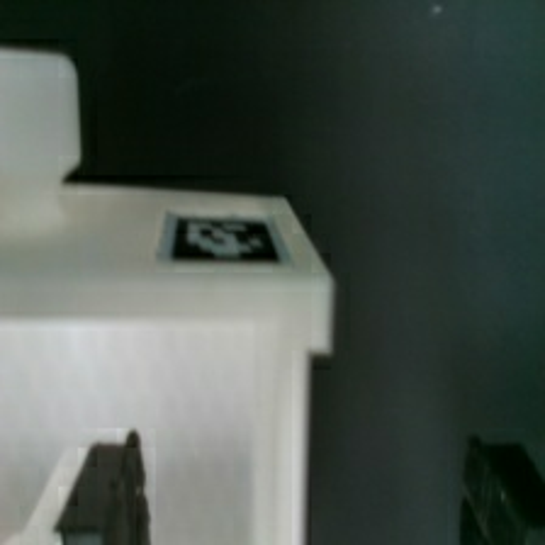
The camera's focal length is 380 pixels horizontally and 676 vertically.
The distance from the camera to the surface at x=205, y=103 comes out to 10.0 centimetres.
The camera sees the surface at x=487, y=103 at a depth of 11.3 centimetres.
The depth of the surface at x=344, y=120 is 10.7 centimetres.
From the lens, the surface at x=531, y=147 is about 11.7 centimetres away.
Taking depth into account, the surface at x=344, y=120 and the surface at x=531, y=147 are 6.0 centimetres apart.
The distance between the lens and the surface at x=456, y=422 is 12.7 centimetres.
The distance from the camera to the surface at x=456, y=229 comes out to 11.7 centimetres.
